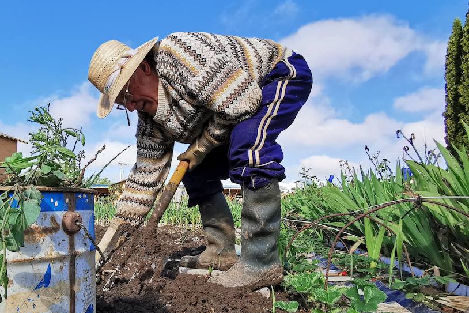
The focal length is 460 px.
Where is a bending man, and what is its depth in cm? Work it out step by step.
Location: (216, 132)
Opposite edges: (176, 32), (256, 285)
Apparent span = √((256 − 176)² + (285 − 32)²) = 265 px
Real span ≈ 77.7 cm
Depth = focal length × real span / apparent span = 460 × 77.7 / 265 = 134.9 cm
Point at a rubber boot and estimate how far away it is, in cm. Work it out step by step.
Location: (257, 241)
Opposite edges: (248, 287), (271, 180)
Apparent span = √((271 − 248)² + (287 − 180)²) = 109 px
Real span ≈ 31.2 cm
Depth = focal length × real span / apparent span = 460 × 31.2 / 109 = 131.7 cm
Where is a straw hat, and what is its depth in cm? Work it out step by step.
Location: (114, 70)
Opposite edges: (95, 113), (154, 37)
Apparent span = √((154 − 95)² + (113 − 37)²) = 96 px
Real span ≈ 28.9 cm
Depth = focal length × real span / apparent span = 460 × 28.9 / 96 = 138.5 cm
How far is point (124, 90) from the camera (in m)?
1.371
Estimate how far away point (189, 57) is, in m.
1.281
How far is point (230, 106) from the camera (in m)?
1.250
